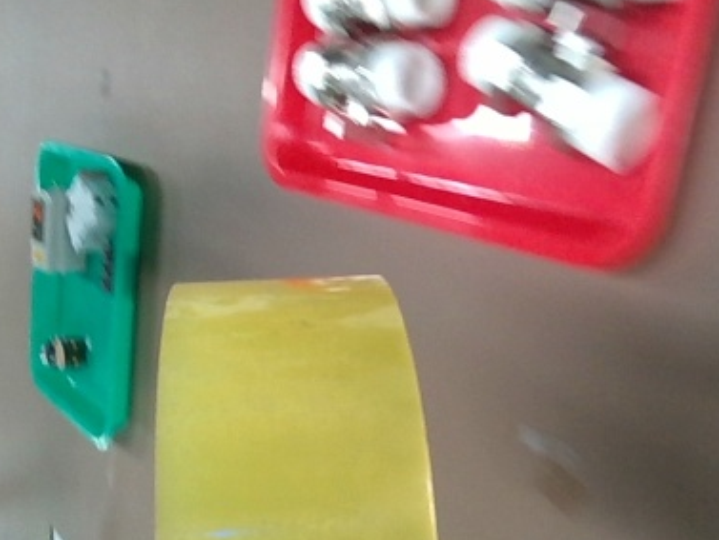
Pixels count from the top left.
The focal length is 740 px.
**Question:** If I drew a straight line from the spot at pixel (x=561, y=493) to the spot at pixel (x=18, y=56), how long would it be in cm? Just the number.
**Answer:** 99.0

**Question:** Give me the depth of the spot at pixel (x=561, y=493). [cm] Just the number.
**Answer:** 42.6

**Question:** Tell me the distance from the viewpoint to the spot at pixel (x=609, y=451). [cm] Just the number.
**Answer:** 40.3

**Question:** So how much further back is the spot at pixel (x=18, y=56) than the spot at pixel (x=615, y=514), then in cm? Just the number.
**Answer:** 67.6

**Question:** Which of the spot at pixel (x=6, y=14) or the spot at pixel (x=113, y=176) is the shorter distance from the camera?
**Answer:** spot at pixel (x=113, y=176)

